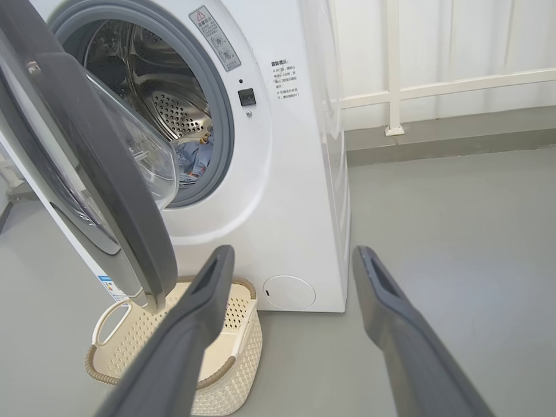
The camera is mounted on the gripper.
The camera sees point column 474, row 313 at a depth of 527 mm.
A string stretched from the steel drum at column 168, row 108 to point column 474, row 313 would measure 798 mm.
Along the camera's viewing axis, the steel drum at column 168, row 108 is 744 mm out.
